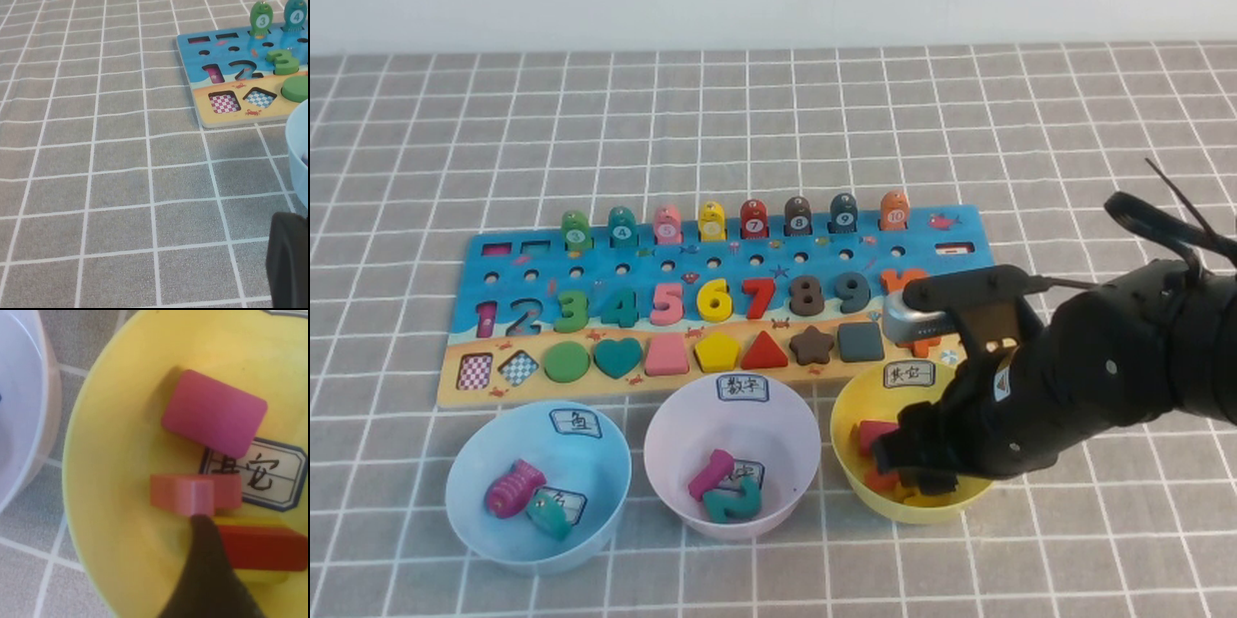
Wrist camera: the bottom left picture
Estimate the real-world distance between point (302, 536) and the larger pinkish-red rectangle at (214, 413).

Best guess: 2.0 in.

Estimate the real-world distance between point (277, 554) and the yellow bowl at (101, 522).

Best guess: 2.2 in.

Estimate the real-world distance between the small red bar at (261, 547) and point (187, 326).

Best guess: 2.9 in.

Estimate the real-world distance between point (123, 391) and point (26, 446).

Best guess: 2.2 in.

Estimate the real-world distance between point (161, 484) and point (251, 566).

Best guess: 1.7 in.

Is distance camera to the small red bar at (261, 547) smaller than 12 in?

Yes.

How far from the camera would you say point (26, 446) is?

About 6.3 in.

